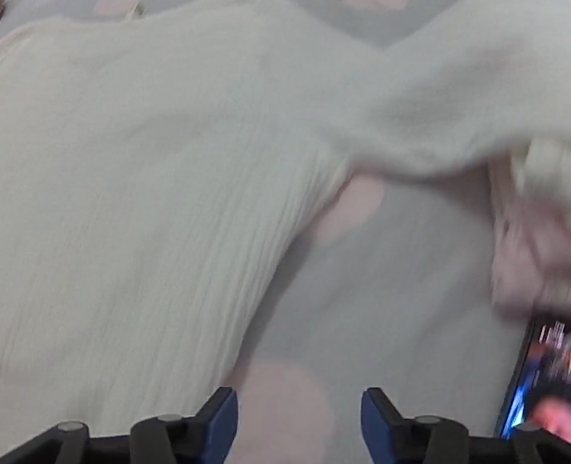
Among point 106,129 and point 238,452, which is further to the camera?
point 106,129

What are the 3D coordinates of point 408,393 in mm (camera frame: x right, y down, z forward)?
(63, 82, 218)

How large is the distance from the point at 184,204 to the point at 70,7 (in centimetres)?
46.5

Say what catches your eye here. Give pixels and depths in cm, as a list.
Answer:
- lit phone (569, 398): 19.6 cm

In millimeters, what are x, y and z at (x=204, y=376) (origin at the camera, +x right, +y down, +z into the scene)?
(-43, 76, 231)

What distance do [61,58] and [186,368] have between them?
1.321ft

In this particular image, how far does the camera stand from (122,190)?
30.9 cm

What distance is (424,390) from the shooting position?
0.715 ft

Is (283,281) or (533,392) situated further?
(283,281)

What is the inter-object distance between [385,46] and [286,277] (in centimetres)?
25.7

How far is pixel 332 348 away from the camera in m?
0.236

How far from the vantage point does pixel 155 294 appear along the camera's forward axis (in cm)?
25.7

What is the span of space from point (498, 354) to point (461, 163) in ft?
0.366

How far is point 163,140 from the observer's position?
0.338 metres

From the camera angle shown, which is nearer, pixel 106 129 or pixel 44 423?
pixel 44 423

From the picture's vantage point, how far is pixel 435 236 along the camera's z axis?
26.9 centimetres

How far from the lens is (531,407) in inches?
7.79

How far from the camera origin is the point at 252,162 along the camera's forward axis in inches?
12.47
